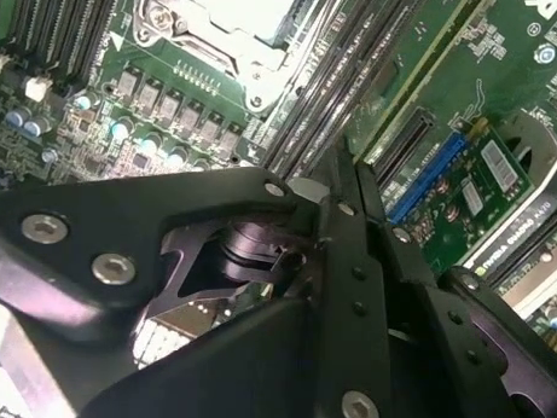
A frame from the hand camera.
Query: So how far away from us is the surface at (518, 25) in this picture (centimetres)? Round it.
Result: 19
Query: Estimate the extra distance from the camera to the motherboard at (494, 48) compared with the surface at (475, 319). Use centimetres. Round it.
Result: 8
Query: Compute the norm of the vector from the surface at (460, 53) to the surface at (475, 319). Use centimetres. Round it.
Result: 13
Query: Given the surface at (460, 53) and the surface at (549, 376), return the one closer to the camera.
Result: surface at (549, 376)
Query: Please tell me the depth of the surface at (464, 170) as seen from the camera. Use centimetres. Round it.
Result: 19
